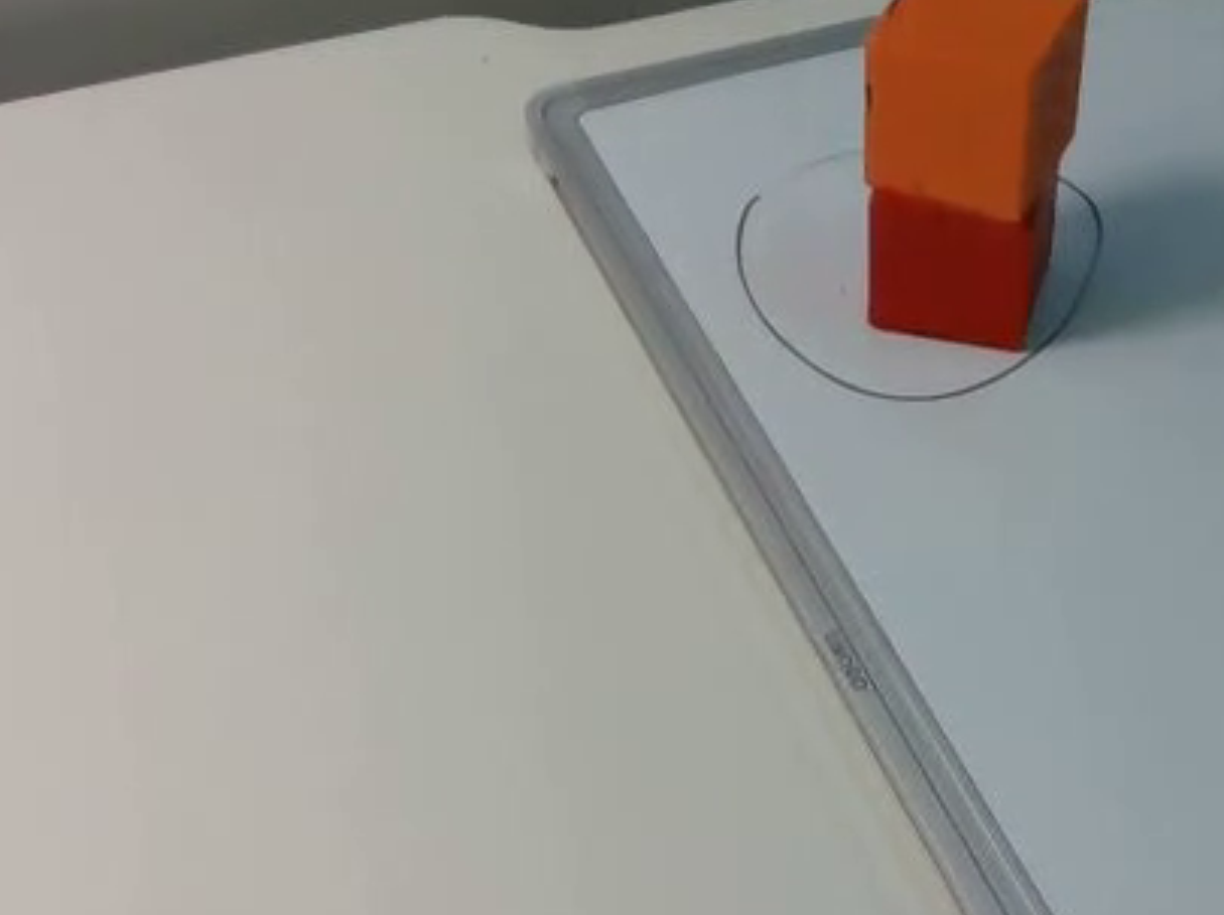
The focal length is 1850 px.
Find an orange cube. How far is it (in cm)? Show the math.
Pixel: (977, 46)
Endpoints: (867, 67), (1074, 108)
Size in the image = sqrt((1074 - 867)^2 + (108 - 67)^2) = 211 px
True size: about 6.3 cm
Depth = focal length * true size / size in the image = 1850 * 6.3 / 211 = 55.2 cm
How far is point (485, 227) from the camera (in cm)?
64.2
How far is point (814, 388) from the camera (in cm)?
57.8
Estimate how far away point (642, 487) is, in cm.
55.6
